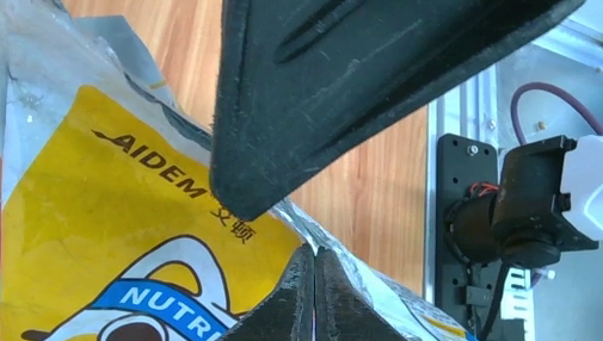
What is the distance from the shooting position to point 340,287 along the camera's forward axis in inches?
4.28

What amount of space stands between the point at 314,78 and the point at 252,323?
48 millimetres

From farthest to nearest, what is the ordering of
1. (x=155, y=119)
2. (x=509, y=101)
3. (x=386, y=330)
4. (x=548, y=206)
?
(x=509, y=101)
(x=548, y=206)
(x=155, y=119)
(x=386, y=330)

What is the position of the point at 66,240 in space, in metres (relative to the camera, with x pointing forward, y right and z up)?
(0.168, -0.076, -0.023)

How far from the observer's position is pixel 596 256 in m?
0.563

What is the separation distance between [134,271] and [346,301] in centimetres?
9.9

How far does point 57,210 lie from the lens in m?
0.164

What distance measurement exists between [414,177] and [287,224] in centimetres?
35.8

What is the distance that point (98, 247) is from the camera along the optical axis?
0.170 metres

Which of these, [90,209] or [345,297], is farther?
[90,209]

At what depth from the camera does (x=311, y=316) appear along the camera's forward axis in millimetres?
96

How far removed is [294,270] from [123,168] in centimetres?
7.2

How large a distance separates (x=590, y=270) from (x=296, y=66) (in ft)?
1.876

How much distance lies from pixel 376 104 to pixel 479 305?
1.375 ft

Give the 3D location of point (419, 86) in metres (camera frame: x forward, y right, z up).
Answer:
(0.102, 0.023, 0.016)

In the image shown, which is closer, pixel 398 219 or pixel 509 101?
pixel 398 219

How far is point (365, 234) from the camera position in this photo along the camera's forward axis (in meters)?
0.461

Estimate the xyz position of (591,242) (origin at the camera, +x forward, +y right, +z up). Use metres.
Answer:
(0.364, 0.211, -0.053)

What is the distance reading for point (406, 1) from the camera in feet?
0.322

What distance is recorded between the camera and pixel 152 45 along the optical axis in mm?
437

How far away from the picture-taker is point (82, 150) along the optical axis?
0.524 ft

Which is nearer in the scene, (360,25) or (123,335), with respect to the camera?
(360,25)

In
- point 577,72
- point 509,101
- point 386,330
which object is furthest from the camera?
point 577,72
